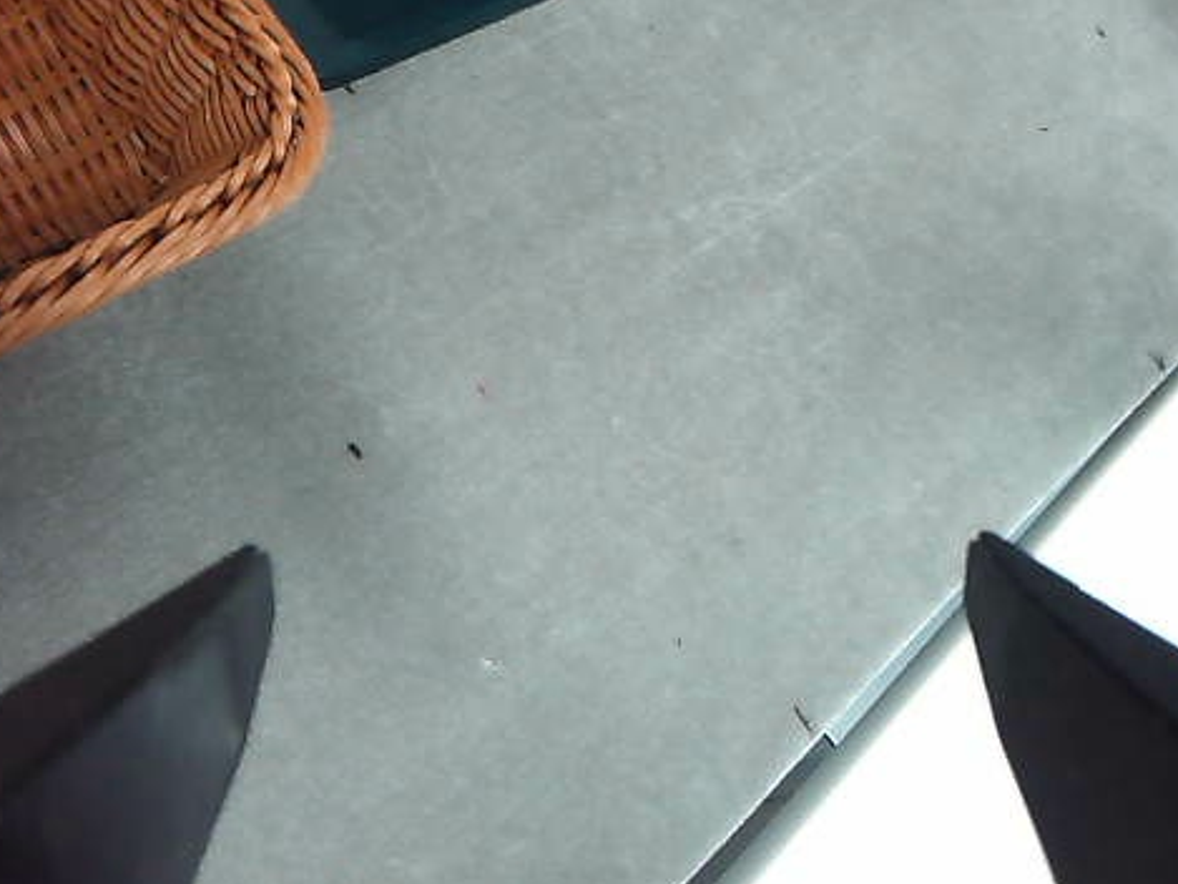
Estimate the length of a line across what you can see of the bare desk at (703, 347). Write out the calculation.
Physical size ≈ 25.7 cm
Opposite edges: (463, 41), (928, 634)
Size in pixels = √((928 - 463)² + (634 - 41)²) = 754 px
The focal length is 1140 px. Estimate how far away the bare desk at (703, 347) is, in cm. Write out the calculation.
Depth = focal length · physical size / size in pixels = 1140 · 25.7 / 754 = 38.9 cm
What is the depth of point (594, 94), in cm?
41.3
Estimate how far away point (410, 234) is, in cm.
36.6
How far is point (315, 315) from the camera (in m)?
0.345
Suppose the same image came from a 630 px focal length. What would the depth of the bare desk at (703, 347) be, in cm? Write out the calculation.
Depth = focal length · physical size / size in pixels = 630 · 25.7 / 754 = 21.5 cm
